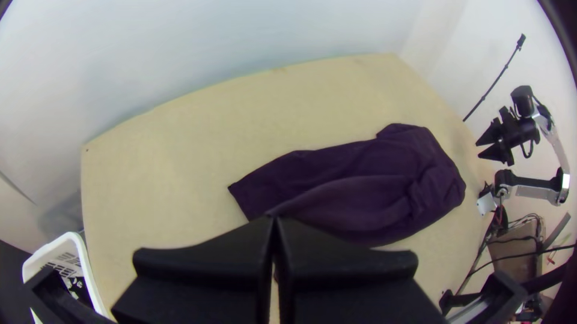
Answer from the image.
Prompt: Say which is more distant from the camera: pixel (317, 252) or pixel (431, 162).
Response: Pixel (431, 162)

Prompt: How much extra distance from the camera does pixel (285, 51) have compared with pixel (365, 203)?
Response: About 23.2cm

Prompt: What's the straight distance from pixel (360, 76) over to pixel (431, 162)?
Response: About 34.8cm

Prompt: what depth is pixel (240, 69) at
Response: About 53.9cm

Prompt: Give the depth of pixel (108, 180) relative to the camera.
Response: About 34.1cm

